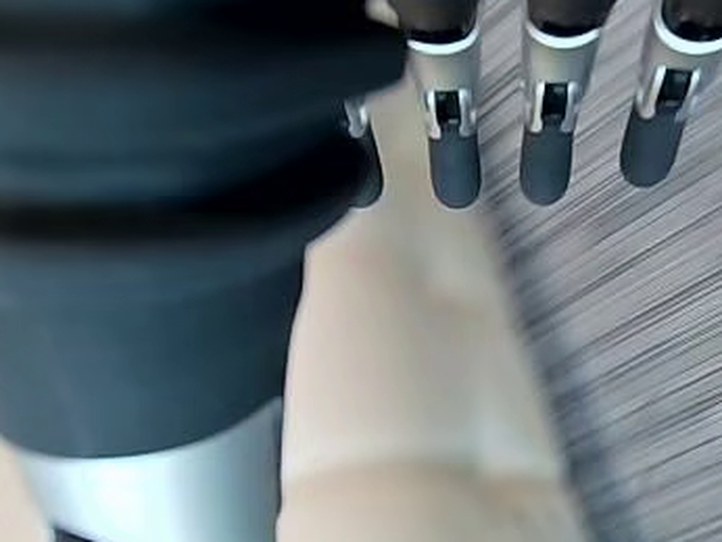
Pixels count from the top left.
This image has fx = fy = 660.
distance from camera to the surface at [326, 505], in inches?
16 in
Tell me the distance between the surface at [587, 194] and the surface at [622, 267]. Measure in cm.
11 cm
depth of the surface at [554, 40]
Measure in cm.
14 cm
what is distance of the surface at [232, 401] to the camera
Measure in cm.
6 cm
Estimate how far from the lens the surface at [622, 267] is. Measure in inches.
28 in
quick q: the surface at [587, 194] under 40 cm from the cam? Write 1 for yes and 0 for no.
0
